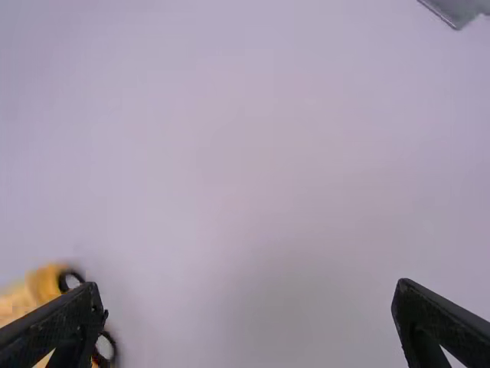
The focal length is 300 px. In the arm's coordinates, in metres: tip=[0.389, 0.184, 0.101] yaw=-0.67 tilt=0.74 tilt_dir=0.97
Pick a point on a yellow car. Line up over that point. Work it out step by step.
Yellow car: at (50, 281)
Going straight down, the gripper lands at: (260, 285)
Gap right in the picture ≈ -0.149 m
Gap up in the picture ≈ 0.003 m
Picture right, in the arm's axes = (cos(yaw), sin(yaw)) = (cos(-0.67), sin(-0.67)) = (0.784, -0.621)
Picture up, in the arm's axes = (-sin(yaw), cos(yaw)) = (0.621, 0.784)
Move = gap right × picture right + gap up × picture up = -0.149 × (0.784, -0.621) + 0.003 × (0.621, 0.784) = (-0.115, 0.095) m
Target = tip + move = (0.389, 0.184) + (-0.115, 0.095) = (0.274, 0.279) m
Length of the move = √((-0.115)² + 0.095²) = 0.149 m
Lined up to begin with (within 0.02 m)? 0.149 ≥ 0.02, so no
